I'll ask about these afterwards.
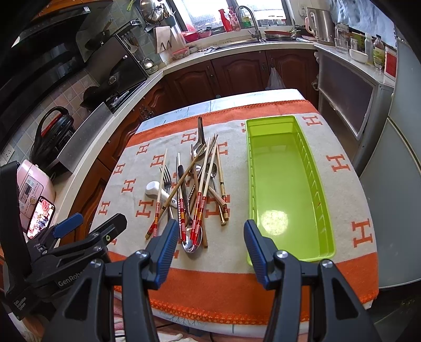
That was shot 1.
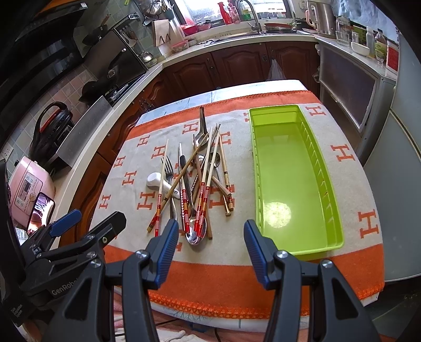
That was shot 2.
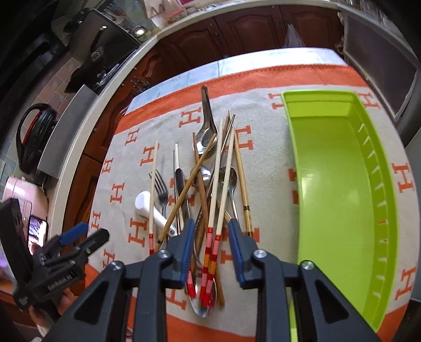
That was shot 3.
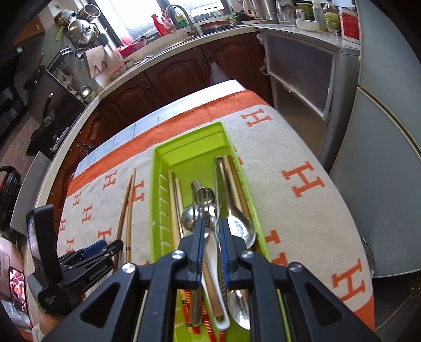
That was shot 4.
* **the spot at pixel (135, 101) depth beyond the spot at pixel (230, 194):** 68.0 cm
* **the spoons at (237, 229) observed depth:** 16.4 cm
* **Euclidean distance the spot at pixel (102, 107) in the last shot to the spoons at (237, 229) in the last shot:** 111.4 cm
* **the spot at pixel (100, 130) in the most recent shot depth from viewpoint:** 76.5 cm
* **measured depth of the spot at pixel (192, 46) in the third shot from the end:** 102.4 cm
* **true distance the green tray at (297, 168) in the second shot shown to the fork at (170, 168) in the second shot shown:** 27.2 cm
